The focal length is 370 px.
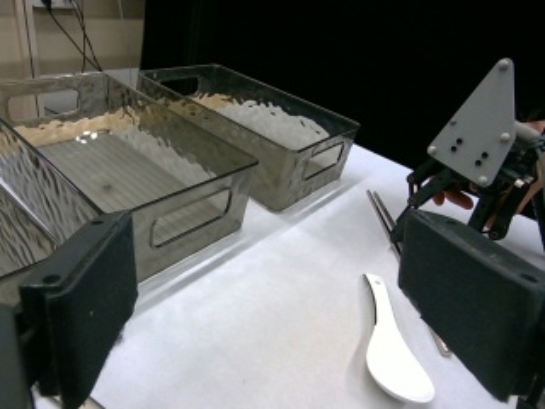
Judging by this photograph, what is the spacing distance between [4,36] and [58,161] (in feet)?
4.40

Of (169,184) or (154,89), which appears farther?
(154,89)

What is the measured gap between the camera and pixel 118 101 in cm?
44.4

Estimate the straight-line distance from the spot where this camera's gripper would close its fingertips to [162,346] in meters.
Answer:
0.17

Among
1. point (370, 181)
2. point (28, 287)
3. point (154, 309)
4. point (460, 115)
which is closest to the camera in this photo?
point (28, 287)

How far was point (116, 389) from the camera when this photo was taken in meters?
0.21

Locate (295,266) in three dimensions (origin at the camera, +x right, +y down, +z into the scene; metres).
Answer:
(0.020, 0.057, 0.342)

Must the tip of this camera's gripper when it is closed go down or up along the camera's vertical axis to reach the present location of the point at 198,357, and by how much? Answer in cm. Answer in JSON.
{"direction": "down", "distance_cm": 9.5}

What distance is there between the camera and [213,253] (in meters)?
0.33

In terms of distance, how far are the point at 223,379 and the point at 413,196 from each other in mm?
255

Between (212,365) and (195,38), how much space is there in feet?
4.54

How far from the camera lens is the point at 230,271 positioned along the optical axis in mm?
317

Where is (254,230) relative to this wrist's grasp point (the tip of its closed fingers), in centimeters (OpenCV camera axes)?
(-1.8, 1.9, 25.8)

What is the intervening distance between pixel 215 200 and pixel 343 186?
0.19 meters

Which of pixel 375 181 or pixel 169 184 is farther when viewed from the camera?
pixel 375 181

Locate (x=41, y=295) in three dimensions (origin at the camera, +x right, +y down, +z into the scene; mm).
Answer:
(-39, 15, 58)

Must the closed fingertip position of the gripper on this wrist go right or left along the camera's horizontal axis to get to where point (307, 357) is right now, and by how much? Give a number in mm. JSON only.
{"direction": "right", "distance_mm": 25}

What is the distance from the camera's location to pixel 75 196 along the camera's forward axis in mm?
243

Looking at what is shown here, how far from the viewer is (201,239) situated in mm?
319

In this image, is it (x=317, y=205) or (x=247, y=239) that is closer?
(x=247, y=239)

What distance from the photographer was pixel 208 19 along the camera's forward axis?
136.9 centimetres

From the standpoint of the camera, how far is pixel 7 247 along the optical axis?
10.15 inches

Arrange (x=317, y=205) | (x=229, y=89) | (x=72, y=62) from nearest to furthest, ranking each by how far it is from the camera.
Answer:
(x=317, y=205) < (x=229, y=89) < (x=72, y=62)

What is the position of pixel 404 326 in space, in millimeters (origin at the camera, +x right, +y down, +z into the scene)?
(107, 100, 312)

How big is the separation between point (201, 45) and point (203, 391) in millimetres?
1408

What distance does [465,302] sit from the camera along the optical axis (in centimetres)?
8.2

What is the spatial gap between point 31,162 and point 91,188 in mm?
88
